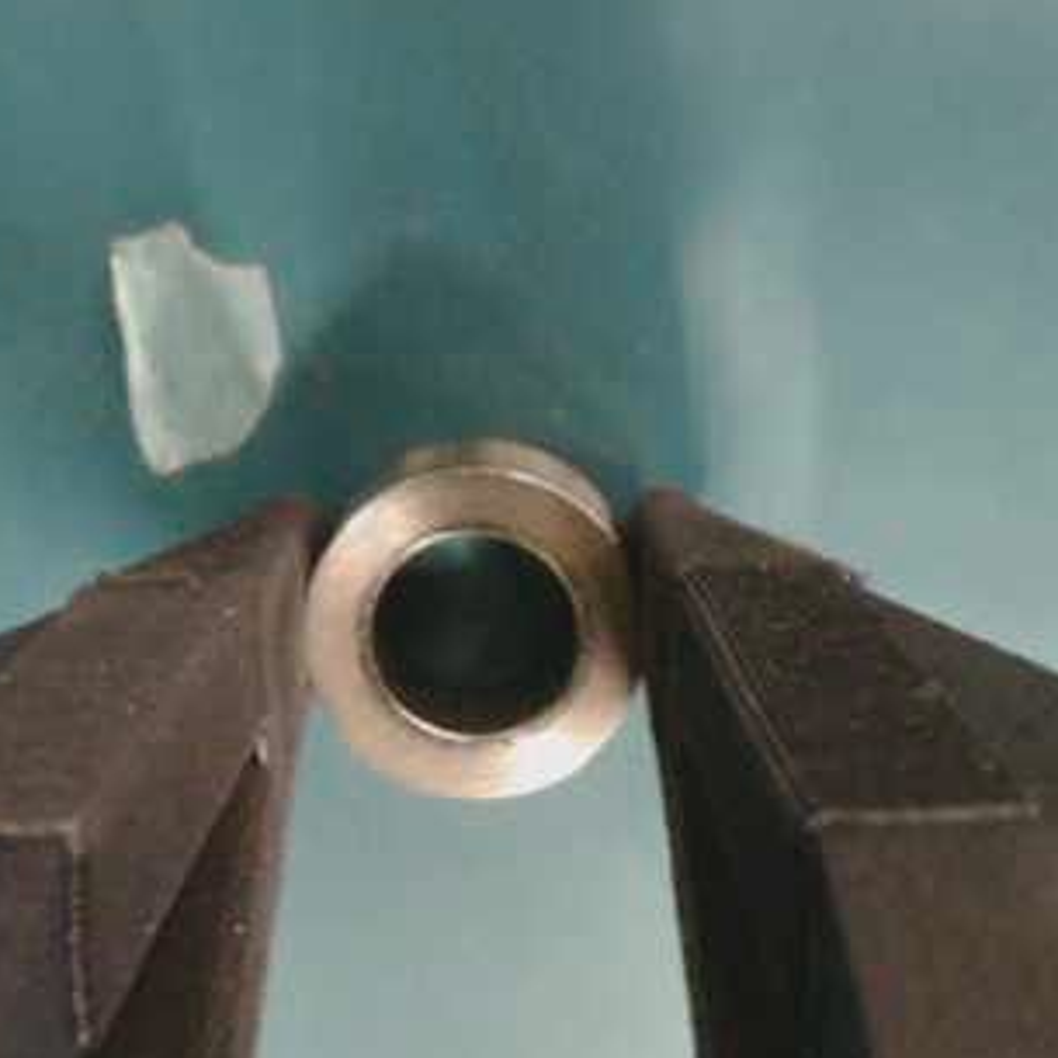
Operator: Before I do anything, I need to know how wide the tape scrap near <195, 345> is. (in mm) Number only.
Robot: 12
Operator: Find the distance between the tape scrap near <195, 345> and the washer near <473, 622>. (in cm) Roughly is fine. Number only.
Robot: 3
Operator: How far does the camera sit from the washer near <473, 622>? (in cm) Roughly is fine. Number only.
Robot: 18
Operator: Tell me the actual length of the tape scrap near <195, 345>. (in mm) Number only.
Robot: 18
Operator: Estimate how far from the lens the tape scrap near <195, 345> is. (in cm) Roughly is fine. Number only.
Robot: 17
